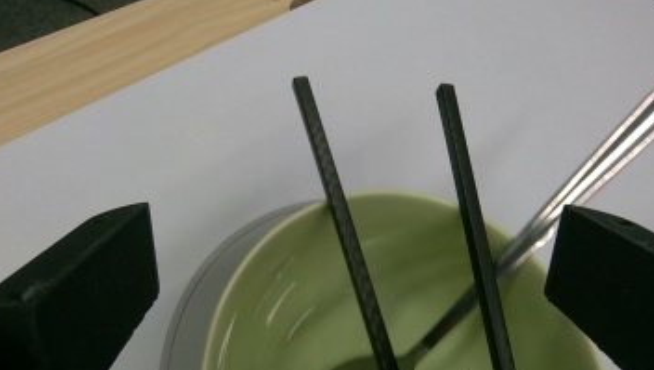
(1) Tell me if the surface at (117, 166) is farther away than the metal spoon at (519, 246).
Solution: Yes.
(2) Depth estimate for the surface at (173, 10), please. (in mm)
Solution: Roughly 306 millimeters.
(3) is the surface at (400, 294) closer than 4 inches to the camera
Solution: No.
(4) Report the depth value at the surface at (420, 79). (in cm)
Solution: Looks like 27.4 centimeters.
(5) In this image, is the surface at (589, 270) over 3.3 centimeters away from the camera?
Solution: Yes.
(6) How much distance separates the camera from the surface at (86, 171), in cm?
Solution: The surface at (86, 171) sits about 21.1 centimeters away.
